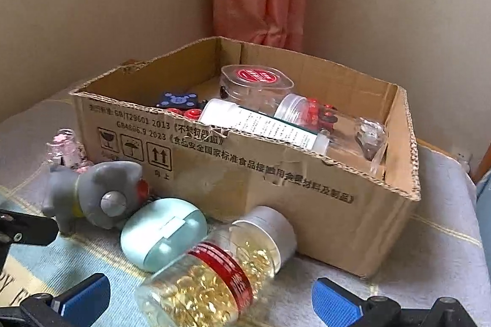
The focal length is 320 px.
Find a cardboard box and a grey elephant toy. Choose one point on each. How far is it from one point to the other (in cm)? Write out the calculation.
Cardboard box: pixel (348, 215), depth ≈ 16.6 cm
Grey elephant toy: pixel (104, 195), depth ≈ 18.7 cm
Difference in the image plane ≈ 14.3 cm
Depth difference = 18.7 - 16.6 = 2.1 cm
Straight-line distance = √(difference in the image plane² + depth difference²) = √(14.3² + 2.1²) = 14.5 cm
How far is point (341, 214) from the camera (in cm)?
16.8
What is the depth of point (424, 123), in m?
0.84
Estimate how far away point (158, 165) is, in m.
0.21
